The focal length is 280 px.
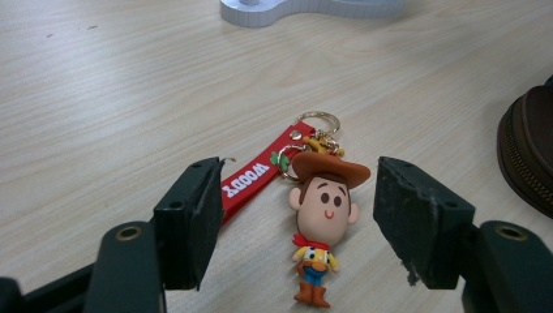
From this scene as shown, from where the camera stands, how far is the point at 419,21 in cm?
31.9

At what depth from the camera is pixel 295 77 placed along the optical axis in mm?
228

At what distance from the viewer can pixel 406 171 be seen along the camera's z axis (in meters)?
0.088

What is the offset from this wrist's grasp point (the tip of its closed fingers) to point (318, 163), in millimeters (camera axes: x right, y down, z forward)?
(11, -4, 23)

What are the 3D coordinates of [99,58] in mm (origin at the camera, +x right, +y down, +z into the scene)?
(-138, -77, 219)

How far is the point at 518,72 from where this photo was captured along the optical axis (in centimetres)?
27.0

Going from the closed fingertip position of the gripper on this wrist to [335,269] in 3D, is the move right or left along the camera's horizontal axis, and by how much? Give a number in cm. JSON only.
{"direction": "right", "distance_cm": 1.8}

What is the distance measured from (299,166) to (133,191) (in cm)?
8.9

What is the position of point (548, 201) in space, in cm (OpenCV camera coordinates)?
(15.9, 2.6, 16.5)

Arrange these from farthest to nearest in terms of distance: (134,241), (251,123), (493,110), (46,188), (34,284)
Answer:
(493,110)
(251,123)
(46,188)
(34,284)
(134,241)

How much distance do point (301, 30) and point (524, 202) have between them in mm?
225

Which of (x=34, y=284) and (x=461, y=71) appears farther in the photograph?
(x=461, y=71)

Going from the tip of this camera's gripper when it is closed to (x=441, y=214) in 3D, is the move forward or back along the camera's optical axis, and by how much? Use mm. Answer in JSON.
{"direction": "back", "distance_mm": 47}

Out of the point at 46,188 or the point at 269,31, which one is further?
the point at 269,31

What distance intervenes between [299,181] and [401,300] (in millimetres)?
76

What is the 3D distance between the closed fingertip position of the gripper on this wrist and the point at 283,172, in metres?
0.049

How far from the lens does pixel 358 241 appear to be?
14.6 centimetres

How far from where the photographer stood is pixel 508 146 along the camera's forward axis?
0.621ft

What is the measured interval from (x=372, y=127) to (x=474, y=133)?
0.079 m

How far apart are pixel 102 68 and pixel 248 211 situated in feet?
0.532

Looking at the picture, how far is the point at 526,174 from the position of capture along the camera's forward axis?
0.567 ft

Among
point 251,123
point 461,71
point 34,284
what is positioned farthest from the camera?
point 461,71

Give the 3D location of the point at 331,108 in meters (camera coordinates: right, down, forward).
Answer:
(0.041, -0.035, 0.209)

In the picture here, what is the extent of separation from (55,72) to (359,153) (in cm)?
22.3

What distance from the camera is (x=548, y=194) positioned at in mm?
164

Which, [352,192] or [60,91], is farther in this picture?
[60,91]

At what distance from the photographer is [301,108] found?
0.206 meters
